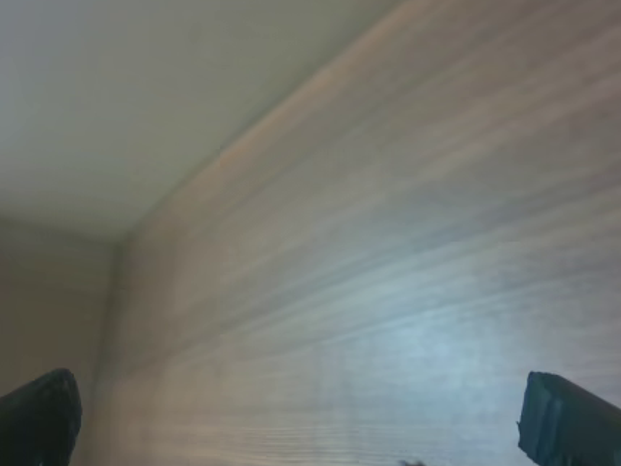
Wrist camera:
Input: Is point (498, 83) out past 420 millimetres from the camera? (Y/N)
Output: N.
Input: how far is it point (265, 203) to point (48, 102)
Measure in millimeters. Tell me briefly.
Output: Just about 287 millimetres.
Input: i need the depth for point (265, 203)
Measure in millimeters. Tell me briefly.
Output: I'd estimate 511 millimetres.
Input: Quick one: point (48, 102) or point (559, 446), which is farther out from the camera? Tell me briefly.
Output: Point (48, 102) lies farther out.
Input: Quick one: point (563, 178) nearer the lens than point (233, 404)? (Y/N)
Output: Y.
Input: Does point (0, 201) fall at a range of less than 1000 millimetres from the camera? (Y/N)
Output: Y.
